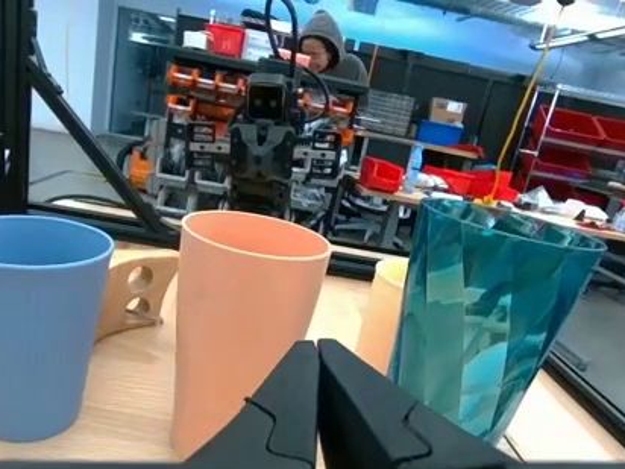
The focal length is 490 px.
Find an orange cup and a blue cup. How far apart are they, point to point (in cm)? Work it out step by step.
Orange cup: at (255, 257), depth ~ 21.4 cm
Blue cup: at (29, 377), depth ~ 24.4 cm
Offset across the image ~ 12.8 cm
Depth offset = 24.4 - 21.4 = 3.0 cm
Straight-line distance = sqrt(offset across the image**2 + depth offset**2) = sqrt(12.8**2 + 3.0**2) = 13.1 cm
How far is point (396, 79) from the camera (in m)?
4.11
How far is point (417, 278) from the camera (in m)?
0.25
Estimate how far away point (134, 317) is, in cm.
39.4
